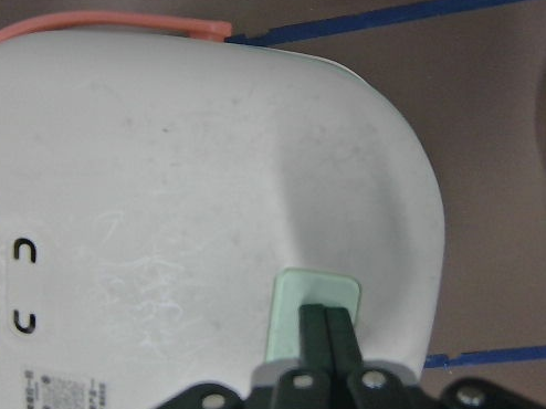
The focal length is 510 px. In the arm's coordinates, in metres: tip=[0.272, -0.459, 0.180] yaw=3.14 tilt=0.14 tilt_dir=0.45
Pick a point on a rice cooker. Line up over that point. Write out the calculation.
Rice cooker: pixel (151, 217)
Going straight down, the gripper lands at: (339, 196)
Offset right in the image ≈ -0.053 m
Offset up in the image ≈ 0.040 m, after correcting for the viewing angle (in raw pixels, the point is below the landing spot)
Image right, in the arm's axes = (cos(yaw), sin(yaw)) = (cos(3.14), sin(3.14)) = (-1.000, 0.002)
Image up, in the arm's axes = (-sin(yaw), cos(yaw)) = (-0.002, -1.000)
Move = offset right × image right + offset up × image up = -0.053 × (-1.000, 0.002) + 0.040 × (-0.002, -1.000) = (0.053, -0.040) m
New position = tip + move = (0.272, -0.459) + (0.053, -0.040) = (0.325, -0.499) m
Distance to move = √(0.053² + (-0.040)²) = 0.066 m
Lined up before moving (within 0.02 m)? 0.066 ≥ 0.02, so no
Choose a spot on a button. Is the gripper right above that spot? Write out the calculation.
Button: pixel (311, 285)
Going straight down, the gripper lands at: (339, 196)
Offset right in the image ≈ -0.004 m
Offset up in the image ≈ 0.019 m, after correcting for the viewing angle (in raw pixels, the point is below the landing spot)
Image right, in the arm's axes = (cos(yaw), sin(yaw)) = (cos(3.14), sin(3.14)) = (-1.000, 0.002)
Image up, in the arm's axes = (-sin(yaw), cos(yaw)) = (-0.002, -1.000)
Move = offset right × image right + offset up × image up = -0.004 × (-1.000, 0.002) + 0.019 × (-0.002, -1.000) = (0.004, -0.019) m
New position = tip + move = (0.272, -0.459) + (0.004, -0.019) = (0.276, -0.478) m
Distance to move = √(0.004² + (-0.019)²) = 0.019 m
Lined up (within 0.02 m)? 0.019 < 0.02, so yes
